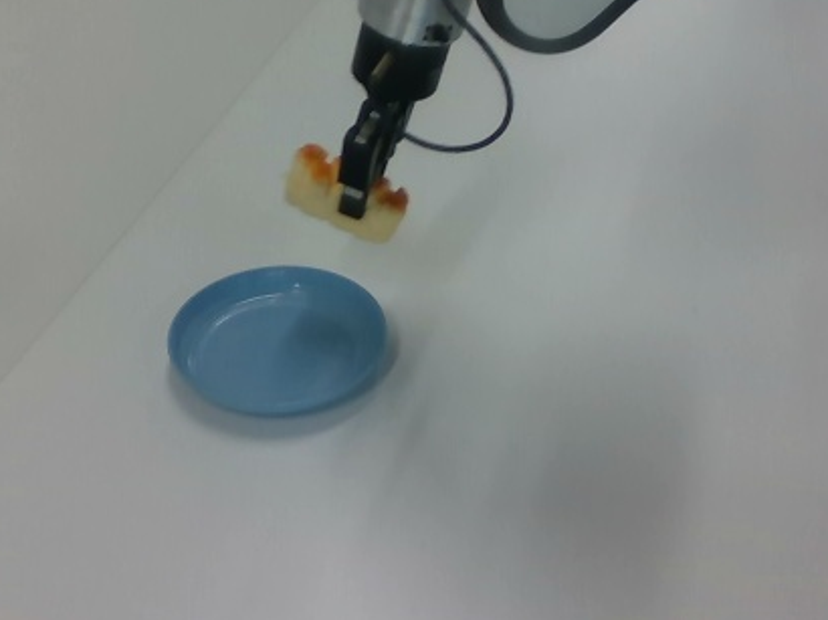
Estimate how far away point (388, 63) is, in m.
0.970
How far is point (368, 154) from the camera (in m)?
0.988
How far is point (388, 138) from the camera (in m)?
1.021
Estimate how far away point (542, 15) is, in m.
0.822
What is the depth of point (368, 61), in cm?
98.0
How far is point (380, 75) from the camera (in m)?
0.979
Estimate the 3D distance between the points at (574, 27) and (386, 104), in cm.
20.1
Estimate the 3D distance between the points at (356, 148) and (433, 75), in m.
0.084
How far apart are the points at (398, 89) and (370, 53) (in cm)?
3.7
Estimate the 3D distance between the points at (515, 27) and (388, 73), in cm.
15.7
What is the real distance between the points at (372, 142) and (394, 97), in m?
0.041
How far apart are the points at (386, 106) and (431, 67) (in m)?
0.047
